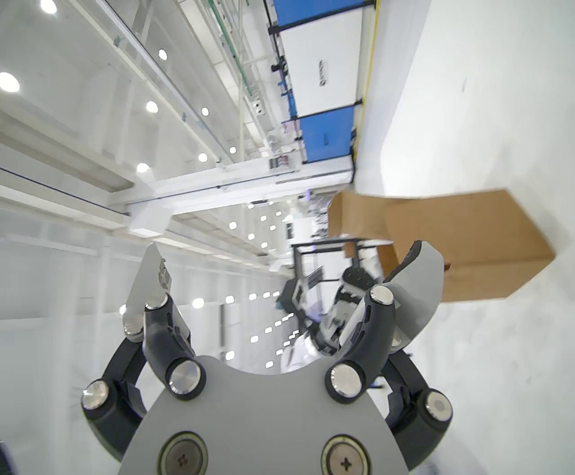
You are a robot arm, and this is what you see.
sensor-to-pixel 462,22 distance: 0.188 meters.
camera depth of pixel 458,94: 0.222 meters.
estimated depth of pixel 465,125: 0.222 meters.
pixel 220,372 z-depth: 0.060 meters.
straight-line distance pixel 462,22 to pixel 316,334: 0.470 meters.
